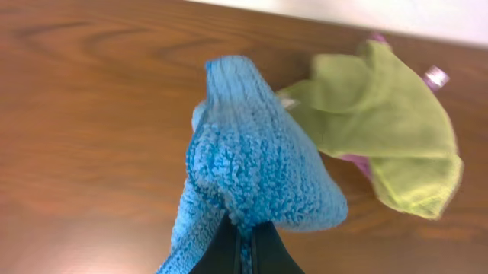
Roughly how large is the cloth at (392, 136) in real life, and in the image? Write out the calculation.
True span ≈ 25.9 cm
Endpoints: (314, 58), (451, 195)
Span in the image = sqrt((451 - 314)^2 + (195 - 58)^2) = 194 px
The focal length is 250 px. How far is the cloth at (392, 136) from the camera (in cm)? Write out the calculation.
Depth = focal length * true span / span in the image = 250 * 25.9 / 194 = 33.4 cm
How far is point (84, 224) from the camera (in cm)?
32.5
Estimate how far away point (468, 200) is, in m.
0.39
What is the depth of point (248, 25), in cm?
41.9
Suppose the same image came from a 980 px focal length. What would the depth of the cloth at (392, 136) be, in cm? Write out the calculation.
Depth = focal length * true span / span in the image = 980 * 25.9 / 194 = 130.8 cm
